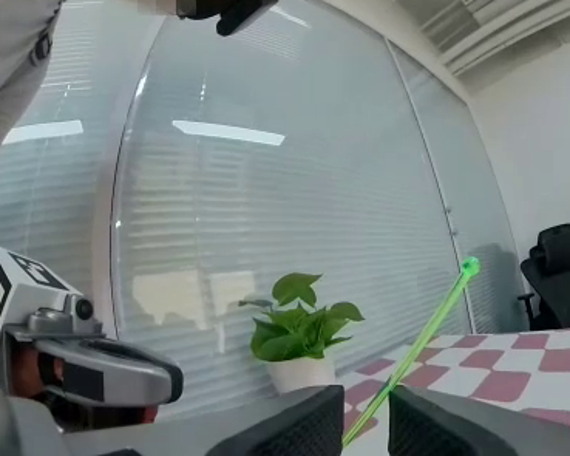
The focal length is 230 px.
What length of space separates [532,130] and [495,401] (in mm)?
2272

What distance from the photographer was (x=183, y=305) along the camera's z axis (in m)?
0.408

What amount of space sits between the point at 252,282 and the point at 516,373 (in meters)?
0.478

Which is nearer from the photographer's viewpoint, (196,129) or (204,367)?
(204,367)

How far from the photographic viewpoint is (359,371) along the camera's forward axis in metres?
0.400

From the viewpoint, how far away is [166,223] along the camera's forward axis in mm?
448

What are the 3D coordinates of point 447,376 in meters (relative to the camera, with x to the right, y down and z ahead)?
(0.237, 0.228, 0.253)

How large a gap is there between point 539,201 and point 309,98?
74.77 inches

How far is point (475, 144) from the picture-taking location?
1.333m

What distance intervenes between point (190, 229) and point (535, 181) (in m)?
2.239

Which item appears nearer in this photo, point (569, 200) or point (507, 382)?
point (507, 382)

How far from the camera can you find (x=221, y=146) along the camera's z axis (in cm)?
54.6

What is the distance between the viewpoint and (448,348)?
0.358 m

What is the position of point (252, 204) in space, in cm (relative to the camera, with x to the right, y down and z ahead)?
(-6.9, -4.9, 52.5)

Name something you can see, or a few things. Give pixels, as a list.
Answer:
- star stick (414, 345)

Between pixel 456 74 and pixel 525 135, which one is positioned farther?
pixel 456 74

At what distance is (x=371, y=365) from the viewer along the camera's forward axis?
41.3 centimetres

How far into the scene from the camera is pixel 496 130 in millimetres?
1490
